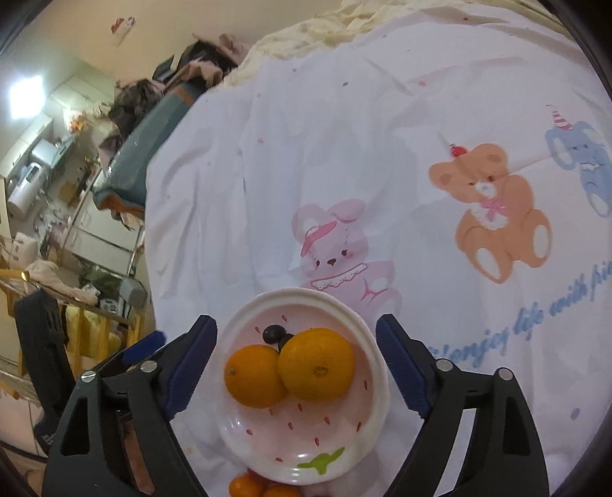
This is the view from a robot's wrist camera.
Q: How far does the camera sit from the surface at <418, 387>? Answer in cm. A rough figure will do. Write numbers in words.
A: Seven centimetres
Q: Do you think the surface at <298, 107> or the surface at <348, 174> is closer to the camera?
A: The surface at <348, 174>
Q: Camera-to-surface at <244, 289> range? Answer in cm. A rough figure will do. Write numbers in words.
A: Twenty-seven centimetres
